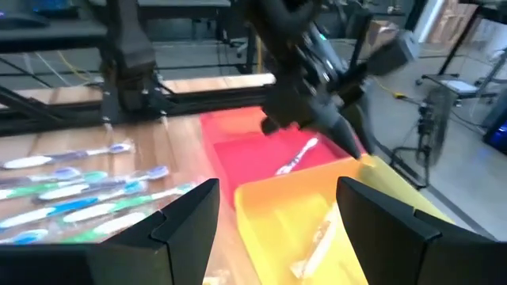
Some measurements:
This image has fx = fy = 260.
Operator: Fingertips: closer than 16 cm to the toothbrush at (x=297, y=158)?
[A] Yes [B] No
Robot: B
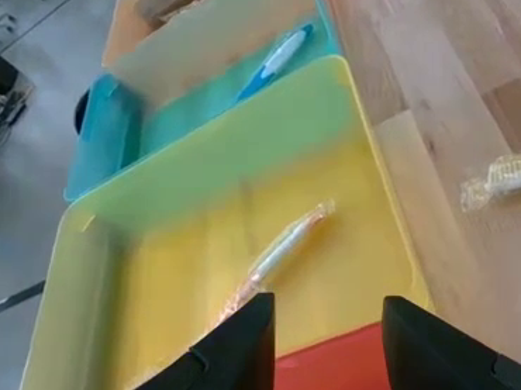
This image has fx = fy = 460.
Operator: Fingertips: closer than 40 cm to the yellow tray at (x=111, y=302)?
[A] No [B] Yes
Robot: B
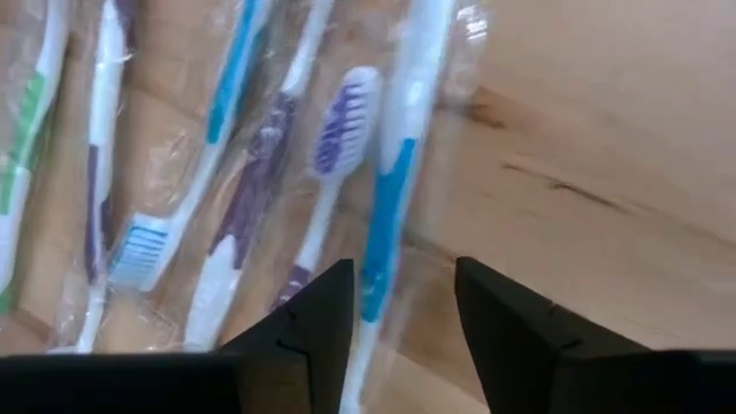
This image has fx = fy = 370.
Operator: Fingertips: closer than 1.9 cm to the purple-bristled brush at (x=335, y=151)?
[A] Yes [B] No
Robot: B
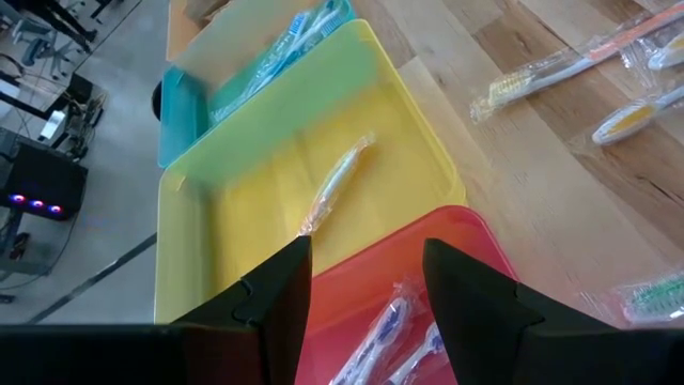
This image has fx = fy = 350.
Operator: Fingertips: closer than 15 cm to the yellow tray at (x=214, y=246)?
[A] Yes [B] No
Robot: B
